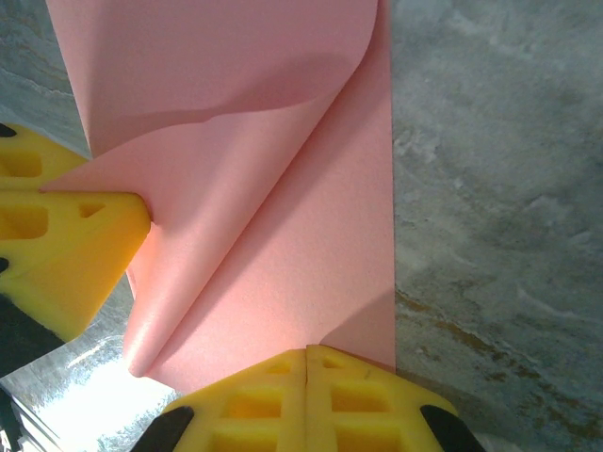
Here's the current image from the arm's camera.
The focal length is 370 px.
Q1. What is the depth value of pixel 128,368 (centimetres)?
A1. 13.5 cm

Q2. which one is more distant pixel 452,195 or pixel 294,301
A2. Pixel 294,301

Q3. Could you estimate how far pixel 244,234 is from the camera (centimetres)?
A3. 9.1 cm

